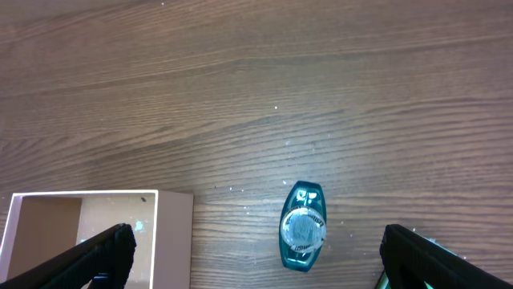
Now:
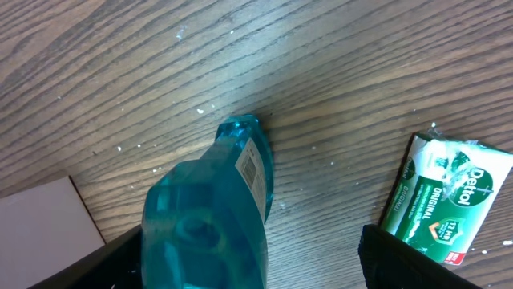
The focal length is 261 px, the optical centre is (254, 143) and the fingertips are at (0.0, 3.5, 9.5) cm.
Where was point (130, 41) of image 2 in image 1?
[261, 138]
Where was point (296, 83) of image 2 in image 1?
[340, 183]
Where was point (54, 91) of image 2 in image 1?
[211, 148]
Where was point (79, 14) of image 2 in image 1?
[243, 120]
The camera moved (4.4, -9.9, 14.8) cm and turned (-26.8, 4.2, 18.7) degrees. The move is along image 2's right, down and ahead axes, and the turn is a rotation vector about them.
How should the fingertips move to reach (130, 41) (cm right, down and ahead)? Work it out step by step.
Match in image 1: (261, 138)
Lens distortion: small
Corrected for the turn = (261, 138) rotated by (26.8, -4.2, -18.7) degrees = (217, 8)
Disparity in x = 217 − 130 = 87 px
Pixels from centre = 217 − 254 = -37 px
Depth = (focal length × move right − pixels from centre × move ahead) ÷ disparity = (261 × 4.4 − (-37) × 14.8) ÷ 87 = (1148.4 − (-547.6)) ÷ 87 = 1696 ÷ 87 = 19.5 cm
Right of the camera ≈ -9.4 cm
Down from the camera ≈ -7.7 cm
From the fingertips = (right, down, depth) − fingertips = (-9.4, -7.7, 19.5) − (0.0, 3.5, 9.5) = (-9.4, -11.2, 10.0) cm
Between the fingers? no
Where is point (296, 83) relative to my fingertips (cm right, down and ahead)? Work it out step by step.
Match in image 1: (340, 183)
Lens distortion: small
Corrected for the turn = (340, 183) rotated by (26.8, -4.2, -18.7) degrees = (312, 32)
Disparity in y = 32 − 83 = -51 px
Pixels from centre = 32 − 143 = -111 px
Depth = (focal length × move down − pixels from centre × move ahead) ÷ disparity = (261 × (-9.9) − (-111) × 14.8) ÷ (-51) = (-2583.9 − (-1642.8)) ÷ (-51) = -941.1 ÷ (-51) = 18.5 cm
Right of the camera = (x − centre x) × depth ÷ focal length = (296 − 254) × 18.5 ÷ 261 = 3.0 cm
Down from the camera = (y − centre y) × depth ÷ focal length = (83 − 143) × 18.5 ÷ 261 = -4.3 cm
From the fingertips = (right, down, depth) − fingertips = (3.0, -4.3, 18.5) − (0.0, 3.5, 9.5) = (3.0, -7.8, 9.0) cm
Between the fingers? no
